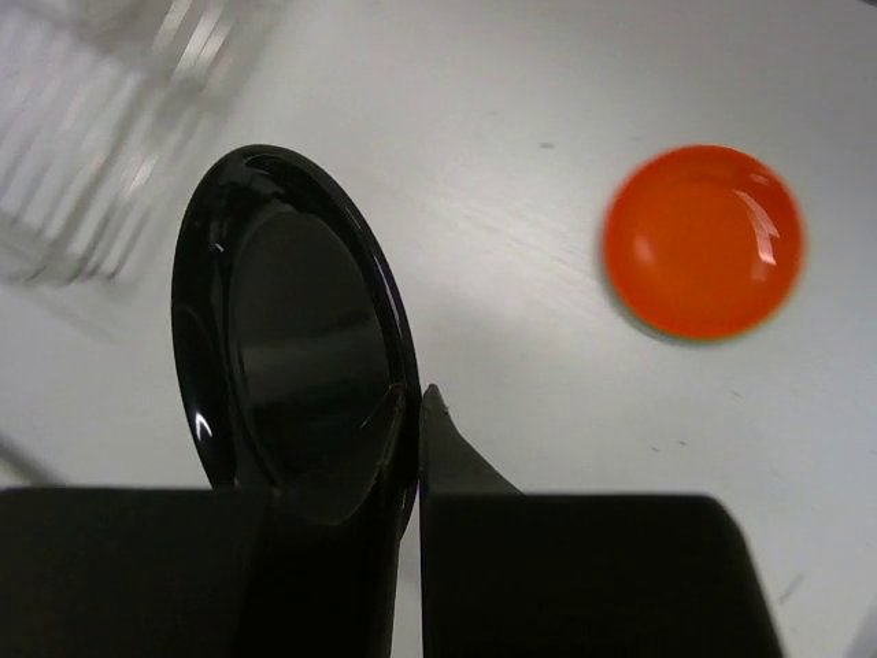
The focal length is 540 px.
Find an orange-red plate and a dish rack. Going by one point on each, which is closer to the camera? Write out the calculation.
Orange-red plate: at (705, 232), depth ≈ 42.8 cm
Dish rack: at (114, 85), depth ≈ 51.9 cm
Comparison: 42.8 < 51.9
Closer: orange-red plate
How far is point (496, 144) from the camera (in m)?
0.463
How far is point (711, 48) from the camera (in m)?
0.441
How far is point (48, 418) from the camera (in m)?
0.505
